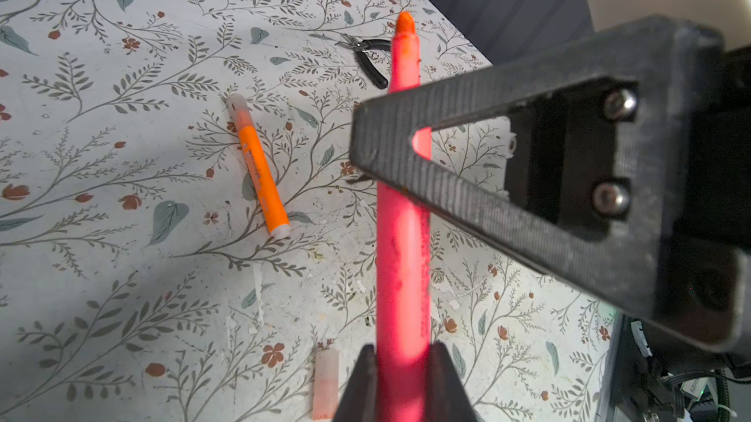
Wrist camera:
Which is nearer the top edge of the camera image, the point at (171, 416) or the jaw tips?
the jaw tips
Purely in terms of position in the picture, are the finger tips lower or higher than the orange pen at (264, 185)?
lower
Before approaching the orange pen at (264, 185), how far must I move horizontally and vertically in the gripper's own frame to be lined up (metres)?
left: 0.106 metres, down: 0.034 metres
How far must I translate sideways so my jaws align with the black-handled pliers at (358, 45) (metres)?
left: 0.052 metres
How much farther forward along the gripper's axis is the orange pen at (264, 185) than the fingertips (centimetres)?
16.7 centimetres
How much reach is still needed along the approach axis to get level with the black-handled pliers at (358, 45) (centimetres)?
39.6 centimetres
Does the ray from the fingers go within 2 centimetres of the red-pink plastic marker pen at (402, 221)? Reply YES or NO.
NO
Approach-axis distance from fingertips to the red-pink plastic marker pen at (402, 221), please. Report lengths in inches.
0.5 inches
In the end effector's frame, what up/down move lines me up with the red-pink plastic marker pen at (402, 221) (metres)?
up: 0.037 metres
